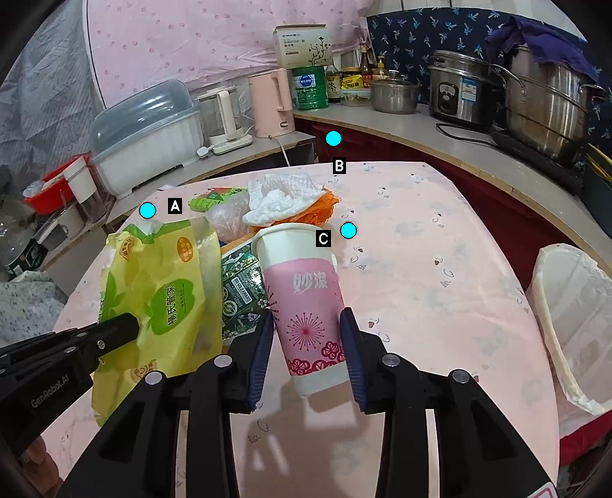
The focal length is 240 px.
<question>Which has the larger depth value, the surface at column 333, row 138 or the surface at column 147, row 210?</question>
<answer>surface at column 333, row 138</answer>
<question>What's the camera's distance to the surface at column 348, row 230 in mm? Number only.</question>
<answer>282</answer>
